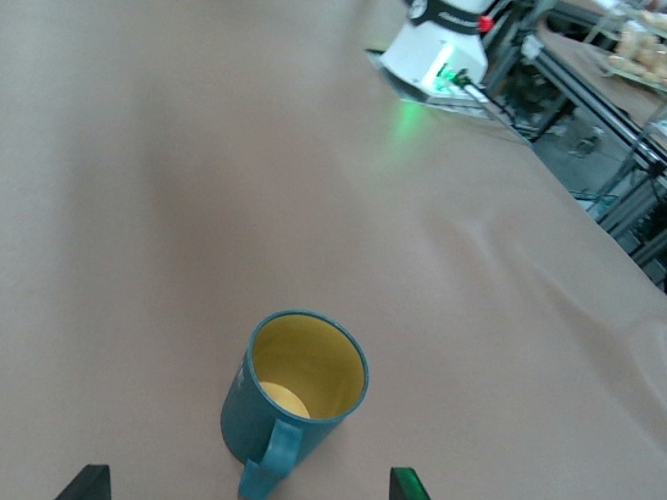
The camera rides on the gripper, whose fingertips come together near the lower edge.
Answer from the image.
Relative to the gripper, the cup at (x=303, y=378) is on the right.
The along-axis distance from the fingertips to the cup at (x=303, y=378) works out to 20.5cm.
